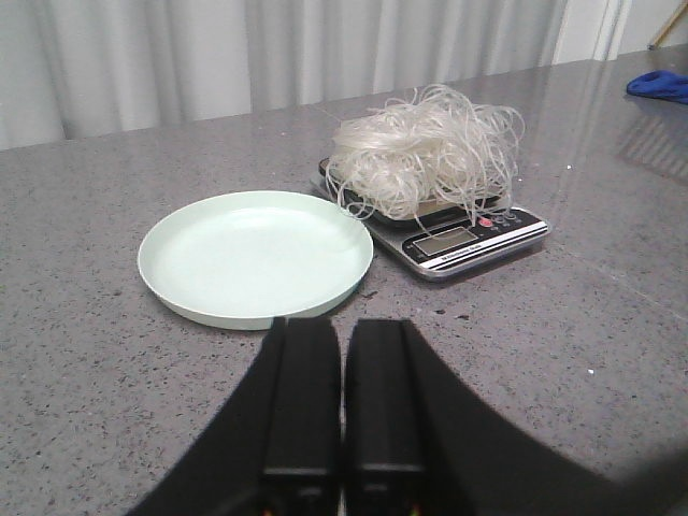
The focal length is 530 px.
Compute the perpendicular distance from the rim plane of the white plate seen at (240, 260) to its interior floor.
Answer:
2 cm
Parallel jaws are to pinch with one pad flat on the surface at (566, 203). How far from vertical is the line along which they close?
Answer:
0 deg
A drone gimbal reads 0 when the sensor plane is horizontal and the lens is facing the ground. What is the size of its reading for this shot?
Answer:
56 deg
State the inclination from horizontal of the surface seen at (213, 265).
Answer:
0 deg
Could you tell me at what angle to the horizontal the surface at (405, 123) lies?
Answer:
17 deg
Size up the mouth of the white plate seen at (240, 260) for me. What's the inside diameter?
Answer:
18 cm
